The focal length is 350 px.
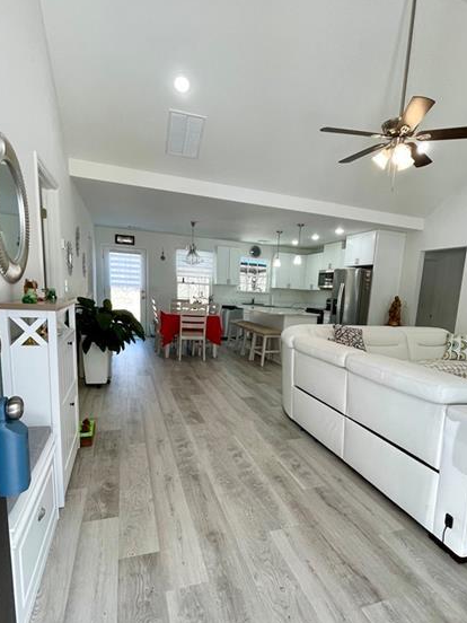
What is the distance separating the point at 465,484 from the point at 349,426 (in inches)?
35.0

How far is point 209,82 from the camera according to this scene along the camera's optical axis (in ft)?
11.9

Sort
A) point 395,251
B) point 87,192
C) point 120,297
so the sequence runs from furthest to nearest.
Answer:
point 120,297 → point 395,251 → point 87,192

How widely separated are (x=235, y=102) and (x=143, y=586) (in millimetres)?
4053

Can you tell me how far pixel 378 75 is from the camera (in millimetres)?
3565

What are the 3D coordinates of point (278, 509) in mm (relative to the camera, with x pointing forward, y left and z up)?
(1813, -256, -1130)

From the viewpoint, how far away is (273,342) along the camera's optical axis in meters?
6.28

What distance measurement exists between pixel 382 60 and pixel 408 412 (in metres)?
3.33

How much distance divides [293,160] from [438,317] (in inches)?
138

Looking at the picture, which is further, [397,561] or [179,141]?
[179,141]

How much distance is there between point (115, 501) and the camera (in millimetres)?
1899

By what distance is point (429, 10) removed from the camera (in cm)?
307

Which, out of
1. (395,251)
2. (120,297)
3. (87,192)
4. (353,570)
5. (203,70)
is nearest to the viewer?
(353,570)

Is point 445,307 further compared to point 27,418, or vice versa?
point 445,307

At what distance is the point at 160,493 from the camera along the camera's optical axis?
77.6 inches

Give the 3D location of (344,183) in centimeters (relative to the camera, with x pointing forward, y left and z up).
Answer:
(495, -156, 171)

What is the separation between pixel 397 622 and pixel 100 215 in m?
6.91

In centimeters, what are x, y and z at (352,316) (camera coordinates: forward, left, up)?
(631, -223, -14)

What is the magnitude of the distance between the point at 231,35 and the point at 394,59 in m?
1.50

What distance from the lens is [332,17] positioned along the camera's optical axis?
3.11 metres

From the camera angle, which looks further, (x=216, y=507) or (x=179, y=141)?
(x=179, y=141)

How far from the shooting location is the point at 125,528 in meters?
1.67

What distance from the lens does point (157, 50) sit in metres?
3.34
